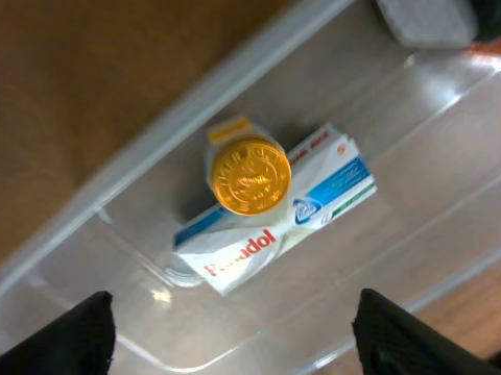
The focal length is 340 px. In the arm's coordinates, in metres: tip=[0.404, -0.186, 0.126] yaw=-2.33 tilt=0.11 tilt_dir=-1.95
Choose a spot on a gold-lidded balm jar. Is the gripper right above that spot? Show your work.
Gold-lidded balm jar: pixel (249, 175)
Spot straight below the gripper: (220, 192)
Error right in the image ≈ 0.014 m
Error up in the image ≈ 0.009 m
Image right, in the arm's axes = (cos(yaw), sin(yaw)) = (cos(-2.33), sin(-2.33)) = (-0.688, -0.725)
Image up, in the arm's axes = (-sin(yaw), cos(yaw)) = (0.725, -0.688)
Move = error right × image right + error up × image up = 0.014 × (-0.688, -0.725) + 0.009 × (0.725, -0.688) = (-0.003, -0.016) m
Target = tip + move = (0.404, -0.186) + (-0.003, -0.016) = (0.401, -0.202) m
Distance to move = √((-0.003)² + (-0.016)²) = 0.016 m
Lined up (within 0.02 m)? 0.016 < 0.02, so yes
